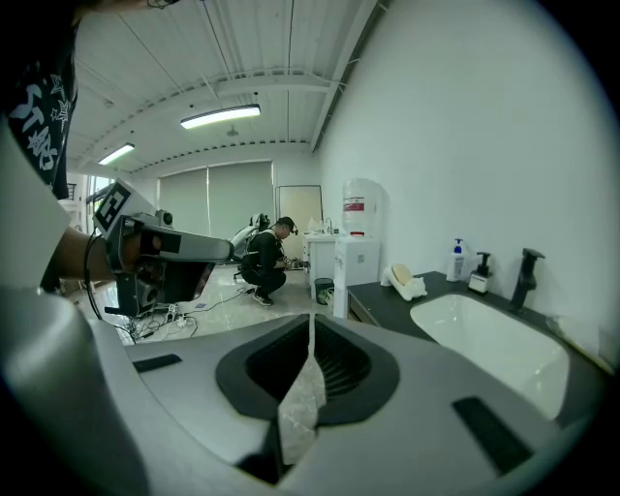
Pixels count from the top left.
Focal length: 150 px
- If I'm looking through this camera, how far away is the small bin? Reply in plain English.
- 1.7 meters from the camera.
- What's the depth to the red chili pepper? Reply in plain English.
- I don't see a red chili pepper.
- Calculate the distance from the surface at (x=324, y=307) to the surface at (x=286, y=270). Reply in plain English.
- My estimate is 1.5 meters.
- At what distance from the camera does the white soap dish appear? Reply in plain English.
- Approximately 0.4 meters.
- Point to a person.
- (x=264, y=258)
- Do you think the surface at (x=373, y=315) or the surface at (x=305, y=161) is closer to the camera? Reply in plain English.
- The surface at (x=373, y=315), I think.
